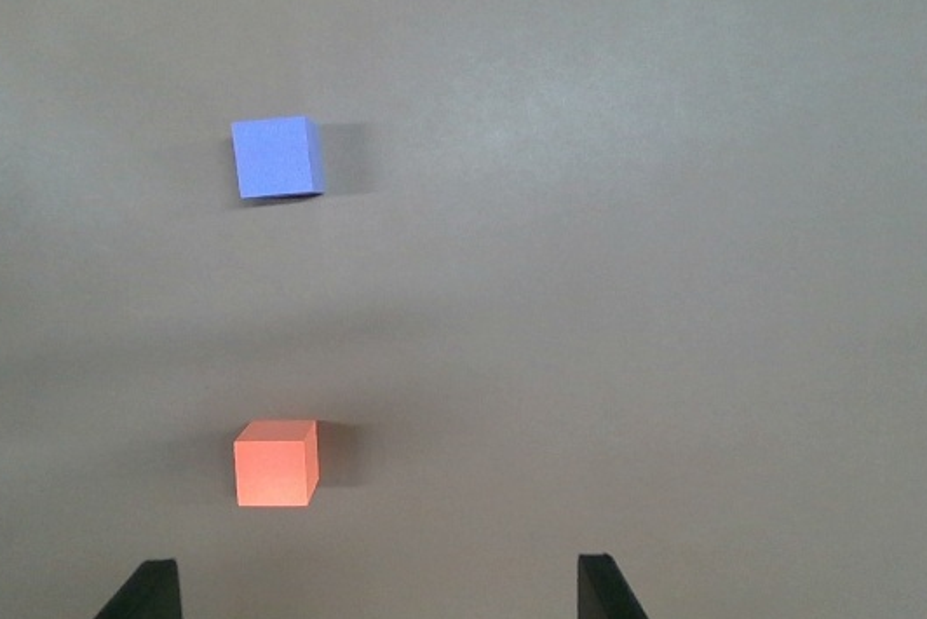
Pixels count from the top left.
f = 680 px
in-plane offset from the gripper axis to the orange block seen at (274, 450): 11.5 cm to the left, 10.0 cm down
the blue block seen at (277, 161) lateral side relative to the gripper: left
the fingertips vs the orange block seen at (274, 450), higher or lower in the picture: lower
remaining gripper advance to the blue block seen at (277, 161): 39.2 cm
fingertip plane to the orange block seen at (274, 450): 41.1 cm
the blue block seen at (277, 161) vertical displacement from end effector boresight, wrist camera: 14.3 cm up
